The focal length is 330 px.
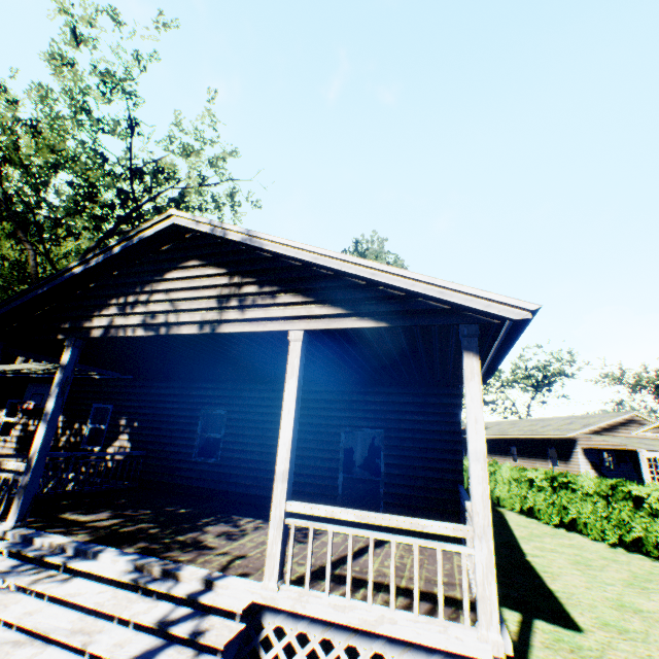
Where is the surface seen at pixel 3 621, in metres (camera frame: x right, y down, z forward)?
(-4.14, 3.71, 4.19)

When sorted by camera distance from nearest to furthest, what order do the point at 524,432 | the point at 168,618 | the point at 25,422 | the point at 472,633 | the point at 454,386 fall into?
the point at 472,633 → the point at 168,618 → the point at 454,386 → the point at 25,422 → the point at 524,432

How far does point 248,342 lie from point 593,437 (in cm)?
2879

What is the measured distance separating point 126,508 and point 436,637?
299 inches

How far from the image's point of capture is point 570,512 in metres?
13.2

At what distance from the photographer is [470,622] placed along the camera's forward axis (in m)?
3.86

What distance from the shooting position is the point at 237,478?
391 inches

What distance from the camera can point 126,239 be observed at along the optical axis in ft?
20.7

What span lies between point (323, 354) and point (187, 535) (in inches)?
168

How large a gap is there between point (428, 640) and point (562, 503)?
551 inches

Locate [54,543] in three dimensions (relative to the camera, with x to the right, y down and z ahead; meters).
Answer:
(-4.32, 3.35, 5.17)

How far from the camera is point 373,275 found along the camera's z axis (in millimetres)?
4496

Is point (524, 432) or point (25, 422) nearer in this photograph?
point (25, 422)

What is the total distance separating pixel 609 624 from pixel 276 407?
8601mm

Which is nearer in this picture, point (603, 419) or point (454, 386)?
point (454, 386)

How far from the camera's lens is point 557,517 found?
13883 mm

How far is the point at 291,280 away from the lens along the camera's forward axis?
5.52m

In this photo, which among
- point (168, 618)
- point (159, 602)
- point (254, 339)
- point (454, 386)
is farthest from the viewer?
point (454, 386)

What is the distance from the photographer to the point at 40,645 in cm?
387

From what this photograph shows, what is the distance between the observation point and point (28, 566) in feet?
16.2

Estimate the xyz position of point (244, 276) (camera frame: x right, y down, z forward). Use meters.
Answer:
(-1.51, -0.94, 5.87)

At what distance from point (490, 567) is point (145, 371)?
997 centimetres

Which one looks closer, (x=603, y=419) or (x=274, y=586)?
(x=274, y=586)
